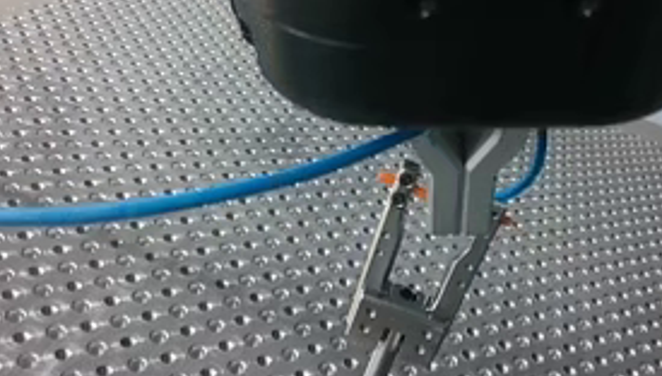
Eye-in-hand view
How long would a straight line from the spot at x=61, y=92 to the metal post clip at x=403, y=312 be, in centimeters? Answer in a sentence.
The straight-line distance between the spot at x=61, y=92 and the metal post clip at x=403, y=312 is 37.7 centimetres.
Depth to the metal post clip at x=403, y=312, please. Use centimeters. Answer in a sentence.
The metal post clip at x=403, y=312 lies at roughly 22.9 centimetres from the camera.
How far does the camera sit from the spot at x=357, y=215, in centimeters? Answer in a sentence.
The camera sees the spot at x=357, y=215 at a depth of 49.6 centimetres.
What is the Euclidean distance between the spot at x=345, y=249 and the spot at x=357, y=215, in centimeters? Answer in a sentence.
In the real scene, the spot at x=345, y=249 and the spot at x=357, y=215 are separated by 4.1 centimetres, point to point.
Which sits further from the lens, the spot at x=157, y=350 or the spot at x=615, y=283? Answer in a sentence.
Of the spot at x=615, y=283 and the spot at x=157, y=350, the one with the larger depth is the spot at x=615, y=283.
What is the distance between the camera and the spot at x=345, y=249, in centimeters? Answer in a sentence.
The camera depth at the spot at x=345, y=249 is 46.1 centimetres.
